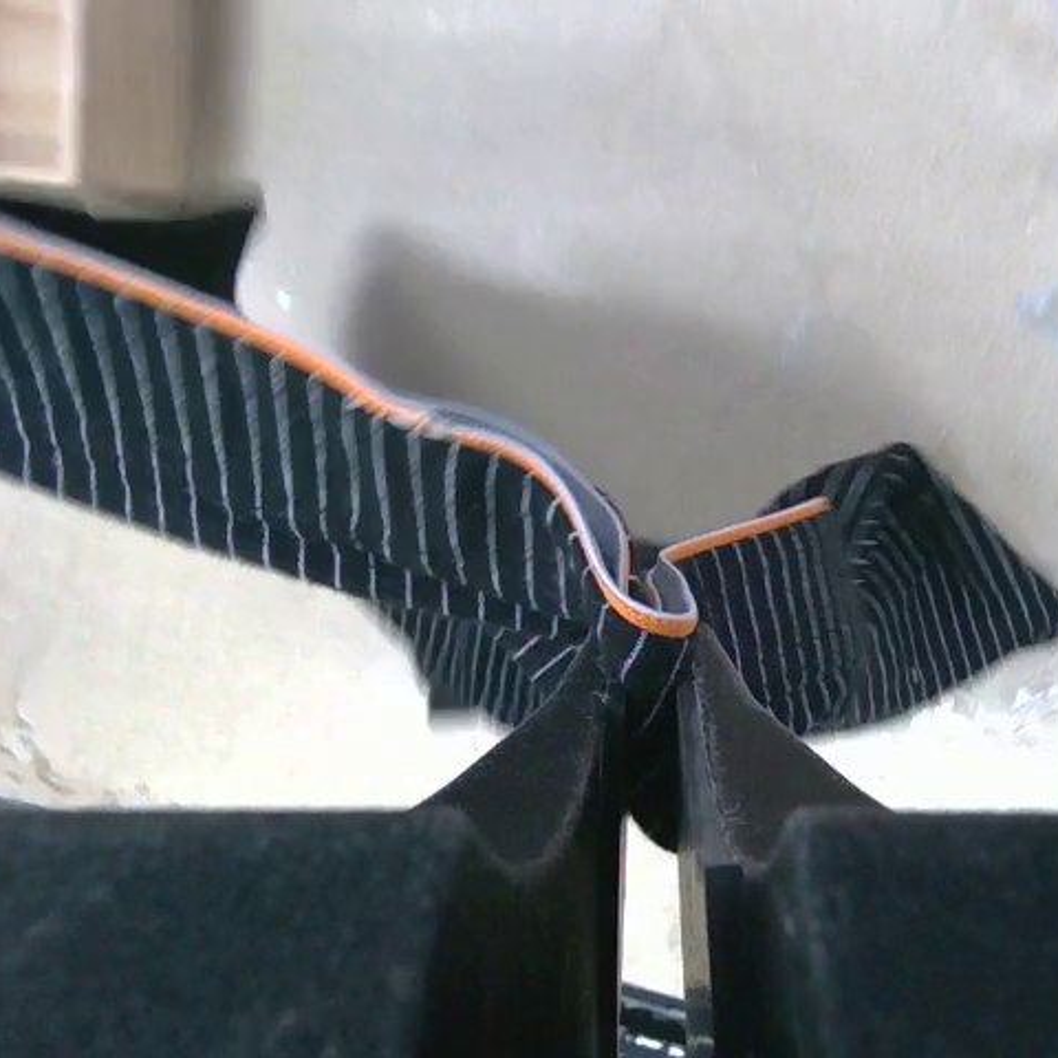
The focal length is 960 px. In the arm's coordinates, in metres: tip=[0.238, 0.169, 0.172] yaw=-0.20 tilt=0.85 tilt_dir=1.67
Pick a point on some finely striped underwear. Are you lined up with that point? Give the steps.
Finely striped underwear: at (84, 375)
Spot straight below the gripper: (754, 584)
Gap right in the picture ≈ -0.089 m
Gap up in the picture ≈ 0.042 m
Picture right, in the arm's axes = (cos(yaw), sin(yaw)) = (cos(-0.20), sin(-0.20)) = (0.980, -0.199)
Picture up, in the arm's axes = (-sin(yaw), cos(yaw)) = (0.199, 0.980)
Move = gap right × picture right + gap up × picture up = -0.089 × (0.980, -0.199) + 0.042 × (0.199, 0.980) = (-0.079, 0.059) m
Goal = tip + move = (0.238, 0.169) + (-0.079, 0.059) = (0.159, 0.228) m
Distance to move = √((-0.079)² + 0.059²) = 0.099 m
Lined up (within 0.02 m)? 0.099 ≥ 0.02, so no
